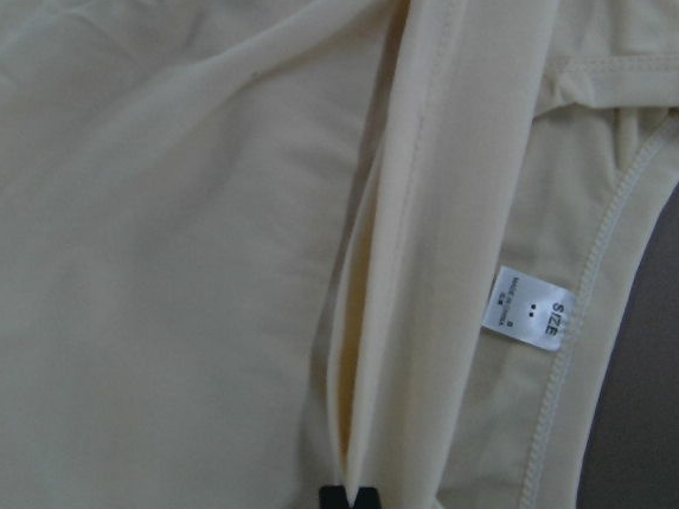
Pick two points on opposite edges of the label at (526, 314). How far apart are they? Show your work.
True size ≈ 2.0 cm
Edges: (518, 338), (539, 279)
Size in the image = √((539 - 518)² + (338 - 279)²) = 63 px
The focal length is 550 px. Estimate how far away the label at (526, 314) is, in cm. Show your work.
Distance from the camera = focal length · true size / size in the image = 550 · 2.0 / 63 = 17.5 cm
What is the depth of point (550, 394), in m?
0.172
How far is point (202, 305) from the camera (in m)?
0.175
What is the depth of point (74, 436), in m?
0.168
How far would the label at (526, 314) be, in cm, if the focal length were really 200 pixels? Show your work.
Distance from the camera = focal length · true size / size in the image = 200 · 2.0 / 63 = 6.3 cm
